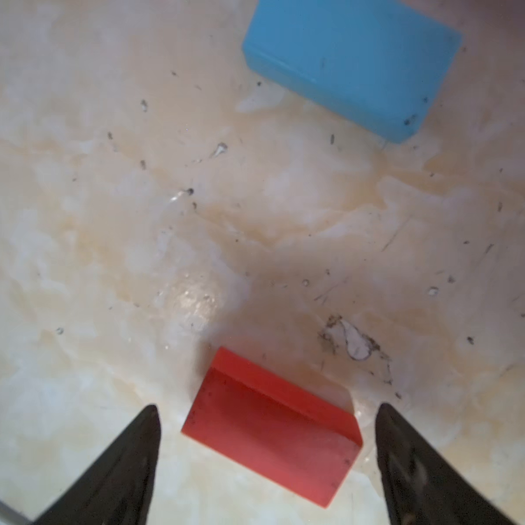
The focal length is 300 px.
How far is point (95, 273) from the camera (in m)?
0.118
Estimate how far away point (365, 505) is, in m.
0.122
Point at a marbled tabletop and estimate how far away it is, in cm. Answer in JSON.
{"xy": [23, 228], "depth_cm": 11.8}
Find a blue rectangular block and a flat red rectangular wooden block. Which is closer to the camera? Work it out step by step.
Blue rectangular block: at (350, 64), depth: about 8.5 cm
Flat red rectangular wooden block: at (268, 432), depth: about 10.6 cm
Compare the depths: 8.5 < 10.6
Closer to the camera: blue rectangular block
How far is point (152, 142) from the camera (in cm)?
10.9
